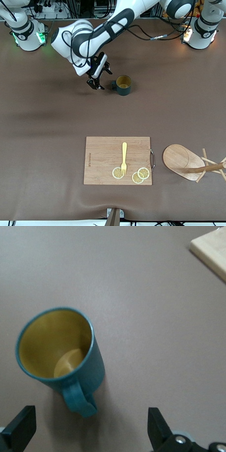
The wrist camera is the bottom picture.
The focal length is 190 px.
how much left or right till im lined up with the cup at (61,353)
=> That's 2.0 in left.
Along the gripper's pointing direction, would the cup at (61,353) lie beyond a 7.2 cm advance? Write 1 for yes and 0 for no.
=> 1
